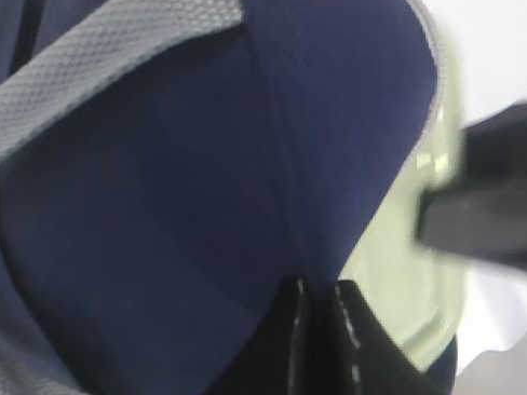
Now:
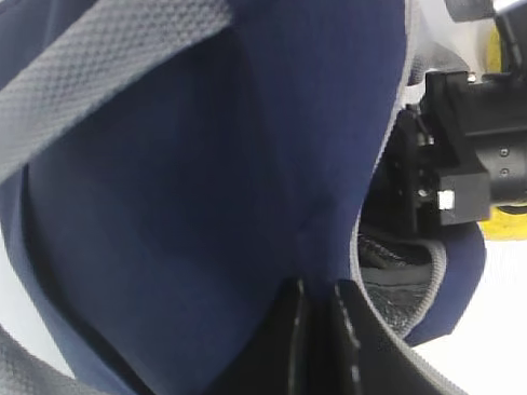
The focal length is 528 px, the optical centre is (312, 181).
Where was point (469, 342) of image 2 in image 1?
hidden
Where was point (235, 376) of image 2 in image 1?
on the gripper
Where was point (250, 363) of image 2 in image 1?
on the gripper
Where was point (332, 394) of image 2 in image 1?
on the gripper
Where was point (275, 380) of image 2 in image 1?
on the gripper
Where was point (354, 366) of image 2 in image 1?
on the gripper
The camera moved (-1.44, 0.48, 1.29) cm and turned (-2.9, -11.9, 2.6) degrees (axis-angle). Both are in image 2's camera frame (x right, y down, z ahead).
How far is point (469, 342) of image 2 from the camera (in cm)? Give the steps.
In image 1: hidden, so can't triangulate
Depth ≈ 33.6 cm
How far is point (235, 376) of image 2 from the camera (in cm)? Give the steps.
In image 1: it moves with the camera, so can't triangulate
Depth ≈ 7.9 cm
